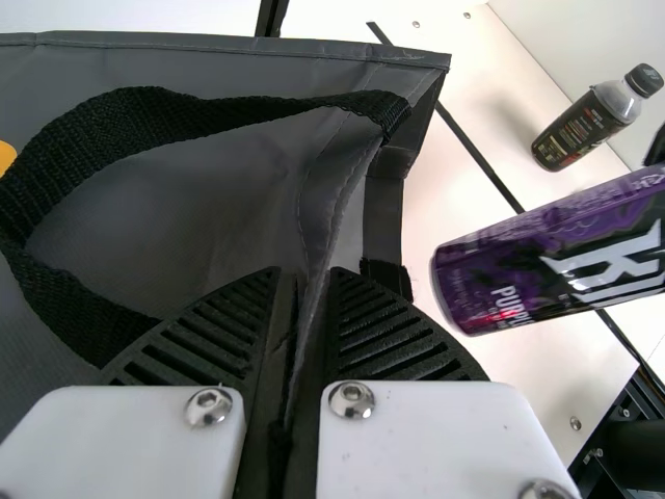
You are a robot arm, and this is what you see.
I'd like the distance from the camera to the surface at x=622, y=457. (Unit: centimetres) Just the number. 41.9
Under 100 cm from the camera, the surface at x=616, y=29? yes
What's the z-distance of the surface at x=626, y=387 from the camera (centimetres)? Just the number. 48.0
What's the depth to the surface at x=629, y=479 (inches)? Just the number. 16.3
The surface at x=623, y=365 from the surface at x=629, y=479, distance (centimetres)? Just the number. 13.1
